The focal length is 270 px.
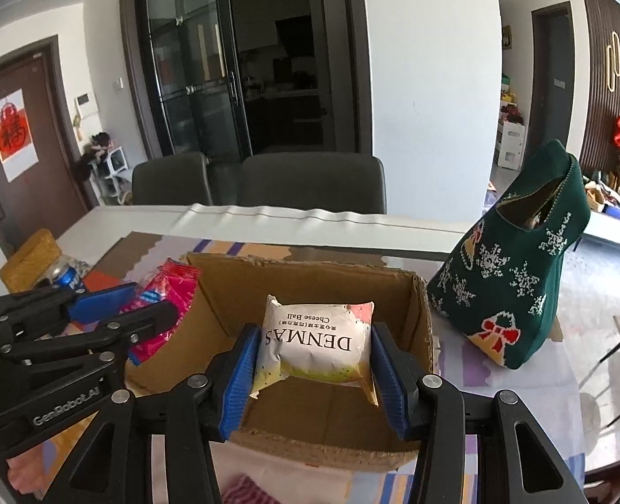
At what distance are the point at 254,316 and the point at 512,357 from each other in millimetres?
306

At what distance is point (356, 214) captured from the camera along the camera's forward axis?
579 mm

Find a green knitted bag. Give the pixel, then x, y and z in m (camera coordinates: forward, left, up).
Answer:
(519, 278), at (0.215, -0.211, -0.026)

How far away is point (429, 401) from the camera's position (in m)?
0.064

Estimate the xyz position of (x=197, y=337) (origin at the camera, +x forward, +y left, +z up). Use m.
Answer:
(0.281, 0.129, -0.098)

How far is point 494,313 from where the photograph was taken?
239 millimetres

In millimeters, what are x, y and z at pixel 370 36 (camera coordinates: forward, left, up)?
(860, -246, 904)

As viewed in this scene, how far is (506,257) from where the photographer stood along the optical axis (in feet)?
0.709

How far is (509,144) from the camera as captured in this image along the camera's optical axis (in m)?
2.364

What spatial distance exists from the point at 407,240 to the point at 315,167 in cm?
27.2

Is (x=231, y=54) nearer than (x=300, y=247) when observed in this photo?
No

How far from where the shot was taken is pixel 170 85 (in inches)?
53.78

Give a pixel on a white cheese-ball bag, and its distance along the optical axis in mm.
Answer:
(318, 345), 98 mm

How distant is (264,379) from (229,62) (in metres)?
1.588

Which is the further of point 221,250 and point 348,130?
point 348,130

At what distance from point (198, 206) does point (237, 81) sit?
0.990m

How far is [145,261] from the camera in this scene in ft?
1.720

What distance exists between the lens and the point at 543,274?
0.196 m

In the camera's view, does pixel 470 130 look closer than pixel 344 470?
No
